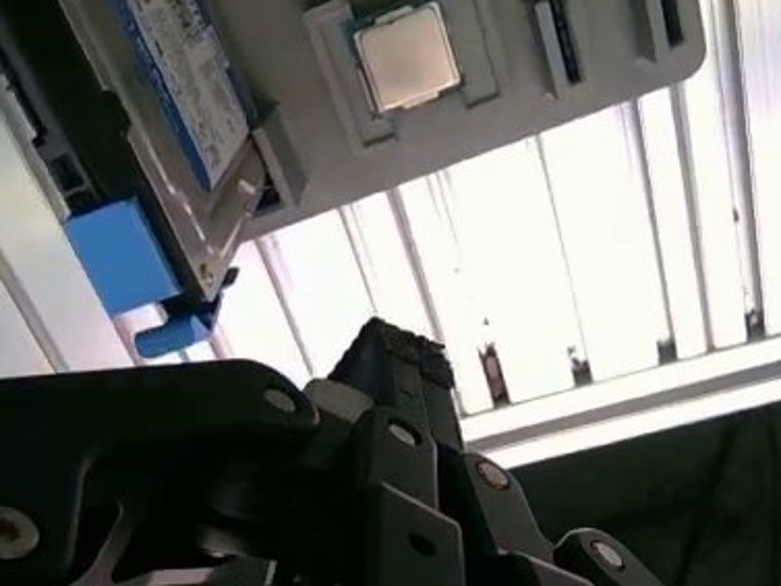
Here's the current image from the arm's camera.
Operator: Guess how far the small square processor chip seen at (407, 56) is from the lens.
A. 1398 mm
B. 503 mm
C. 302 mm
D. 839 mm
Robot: C
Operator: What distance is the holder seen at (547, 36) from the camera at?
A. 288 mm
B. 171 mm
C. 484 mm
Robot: A
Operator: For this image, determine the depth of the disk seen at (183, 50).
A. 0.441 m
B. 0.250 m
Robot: B
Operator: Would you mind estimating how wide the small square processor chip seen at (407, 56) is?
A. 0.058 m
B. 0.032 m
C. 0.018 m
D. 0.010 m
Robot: B
